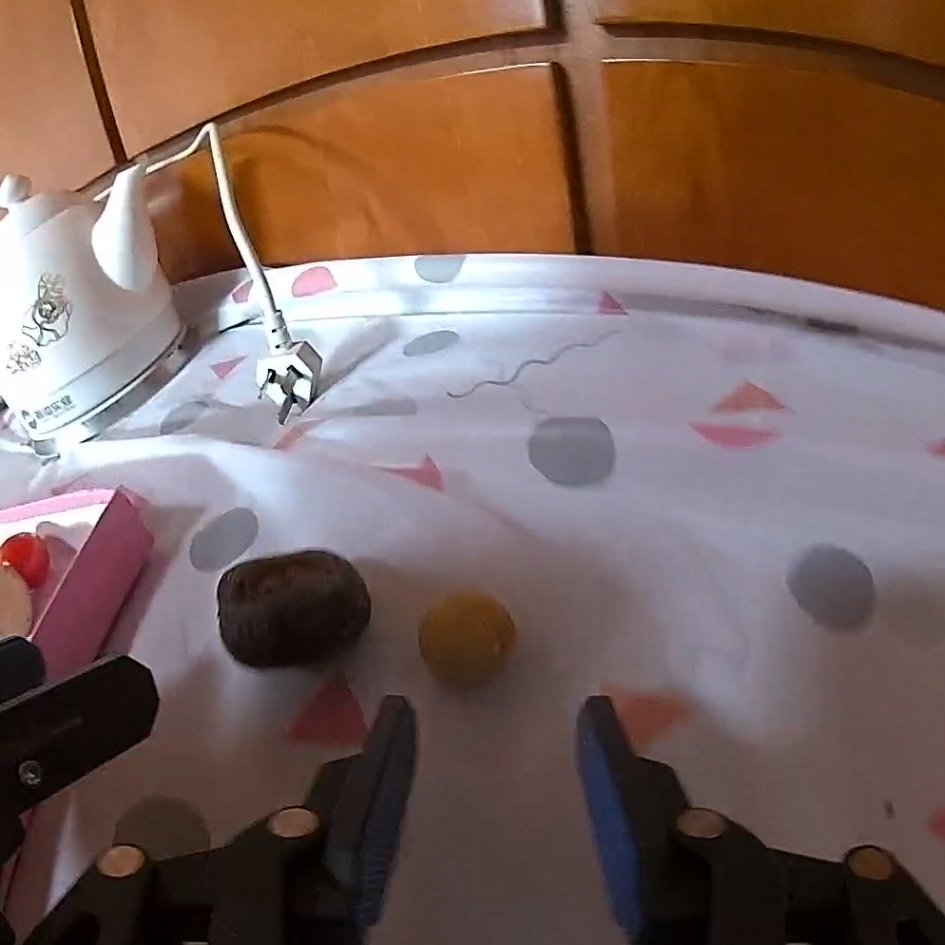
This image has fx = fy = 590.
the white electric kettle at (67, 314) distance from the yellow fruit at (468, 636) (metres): 0.327
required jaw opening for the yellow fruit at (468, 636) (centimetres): 2.6
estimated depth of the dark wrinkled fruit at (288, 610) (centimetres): 14.9
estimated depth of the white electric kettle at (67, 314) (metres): 0.265
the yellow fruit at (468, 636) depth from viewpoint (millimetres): 148
